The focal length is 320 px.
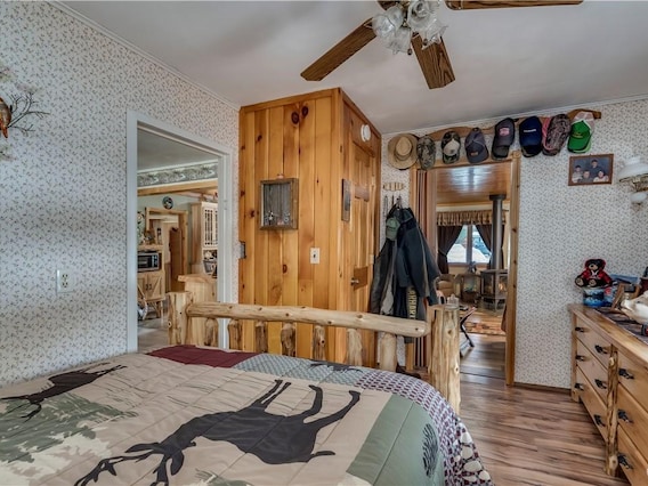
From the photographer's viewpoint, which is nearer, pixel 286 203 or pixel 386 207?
pixel 286 203

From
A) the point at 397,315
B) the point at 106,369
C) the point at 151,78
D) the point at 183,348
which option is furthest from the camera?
the point at 397,315

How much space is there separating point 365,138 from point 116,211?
6.55 ft

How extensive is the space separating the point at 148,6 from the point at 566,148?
3.16 meters

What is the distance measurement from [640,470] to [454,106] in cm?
252

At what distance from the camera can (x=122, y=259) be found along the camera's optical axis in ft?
5.92

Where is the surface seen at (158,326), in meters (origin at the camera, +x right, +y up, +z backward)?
(-2.57, -1.30, -5.00)

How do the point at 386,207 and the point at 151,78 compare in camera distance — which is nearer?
the point at 151,78

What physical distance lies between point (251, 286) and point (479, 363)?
2.65 m

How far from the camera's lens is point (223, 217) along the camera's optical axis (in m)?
2.65

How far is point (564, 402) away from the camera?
260 cm

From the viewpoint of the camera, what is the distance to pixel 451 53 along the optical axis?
189 centimetres

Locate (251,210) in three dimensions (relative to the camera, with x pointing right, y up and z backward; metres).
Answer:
(-0.60, 0.27, -2.67)

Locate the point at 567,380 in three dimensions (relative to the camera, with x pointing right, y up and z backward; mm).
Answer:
(2111, -1192, -2753)

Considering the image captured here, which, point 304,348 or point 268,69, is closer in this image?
point 268,69

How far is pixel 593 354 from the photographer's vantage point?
6.99 ft

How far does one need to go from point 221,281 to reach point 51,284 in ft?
3.92

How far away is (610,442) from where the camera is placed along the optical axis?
1.78 metres

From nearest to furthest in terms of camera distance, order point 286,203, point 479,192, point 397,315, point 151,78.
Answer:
1. point 151,78
2. point 286,203
3. point 397,315
4. point 479,192

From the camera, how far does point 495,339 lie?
4.43 m

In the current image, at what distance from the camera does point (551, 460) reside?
1.89 meters

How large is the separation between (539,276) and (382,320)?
6.92 ft

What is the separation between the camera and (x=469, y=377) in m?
3.14
